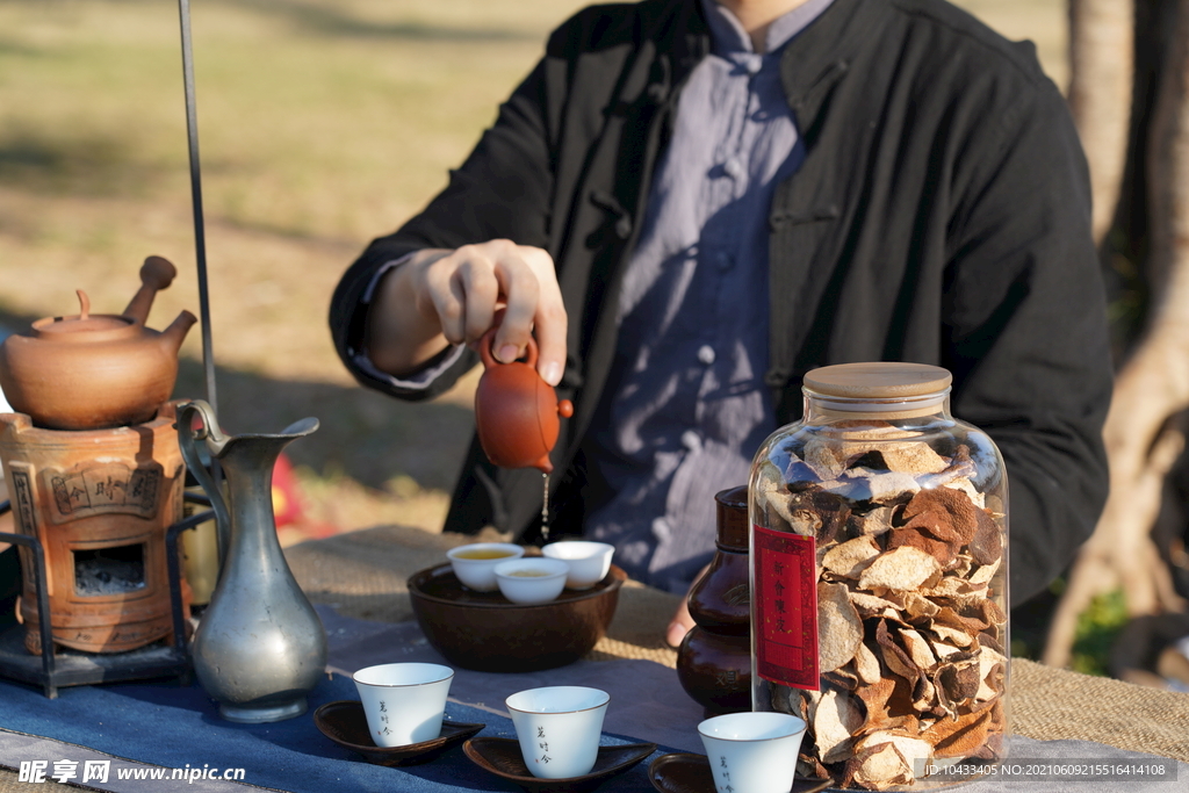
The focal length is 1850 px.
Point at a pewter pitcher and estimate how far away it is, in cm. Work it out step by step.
Position in the image: (253, 583)
Opposite edges: (208, 404), (269, 721)
Apparent size = sqrt((269 - 208)^2 + (721 - 404)^2) = 323 px
Physical size: about 20.5 cm
Distance from the camera = focal length * physical size / apparent size = 1850 * 20.5 / 323 = 117.4 cm
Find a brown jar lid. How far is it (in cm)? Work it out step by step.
Position in the image: (878, 381)
Opposite edges: (805, 381), (952, 379)
Apparent size = sqrt((952 - 805)^2 + (381 - 379)^2) = 147 px
Physical size: about 8.5 cm
Distance from the camera = focal length * physical size / apparent size = 1850 * 8.5 / 147 = 107.0 cm
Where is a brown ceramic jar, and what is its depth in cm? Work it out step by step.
Position in the image: (722, 620)
Opposite edges: (710, 714), (734, 489)
Apparent size = sqrt((734 - 710)^2 + (714 - 489)^2) = 226 px
Physical size: about 14.3 cm
Distance from the camera = focal length * physical size / apparent size = 1850 * 14.3 / 226 = 117.1 cm
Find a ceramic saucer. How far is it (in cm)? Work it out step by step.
Position in the image: (360, 741)
Opposite edges: (314, 723), (481, 729)
Apparent size = sqrt((481 - 314)^2 + (729 - 723)^2) = 167 px
Physical size: about 10.1 cm
Distance from the camera = focal length * physical size / apparent size = 1850 * 10.1 / 167 = 111.9 cm
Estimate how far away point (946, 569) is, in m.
1.02
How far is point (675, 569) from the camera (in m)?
1.59
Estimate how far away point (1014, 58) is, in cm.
154.6
